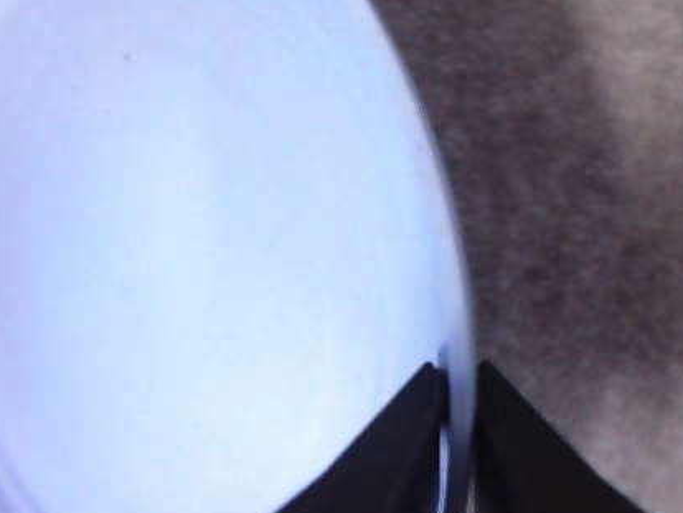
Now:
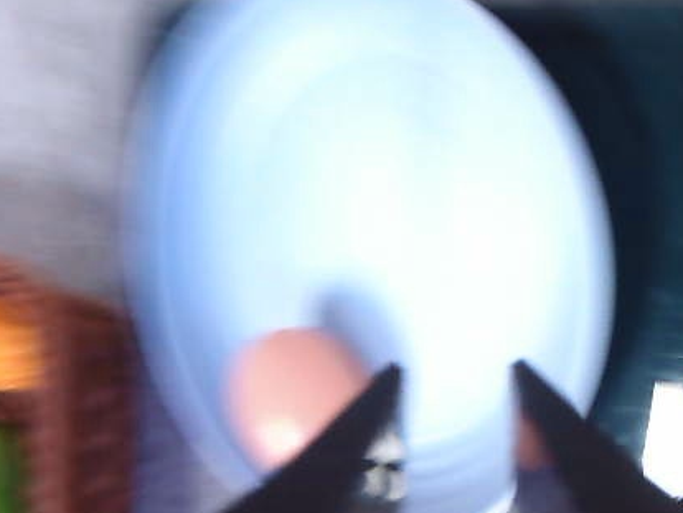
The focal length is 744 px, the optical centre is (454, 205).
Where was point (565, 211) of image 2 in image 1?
out of view
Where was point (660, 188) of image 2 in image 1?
out of view
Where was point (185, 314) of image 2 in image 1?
out of view
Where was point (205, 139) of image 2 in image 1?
out of view
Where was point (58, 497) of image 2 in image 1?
out of view
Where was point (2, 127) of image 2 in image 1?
out of view
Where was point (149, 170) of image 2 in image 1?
out of view
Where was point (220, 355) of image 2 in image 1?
out of view
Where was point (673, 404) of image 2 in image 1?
out of view
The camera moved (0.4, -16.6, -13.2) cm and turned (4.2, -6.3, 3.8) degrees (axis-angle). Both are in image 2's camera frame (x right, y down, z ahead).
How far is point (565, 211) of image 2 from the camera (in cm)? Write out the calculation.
Same point in image 1: out of view, so can't triangulate
Depth by eye ≈ 22.3 cm
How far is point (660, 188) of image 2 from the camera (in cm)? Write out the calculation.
Same point in image 1: out of view, so can't triangulate
Depth by eye ≈ 22.1 cm
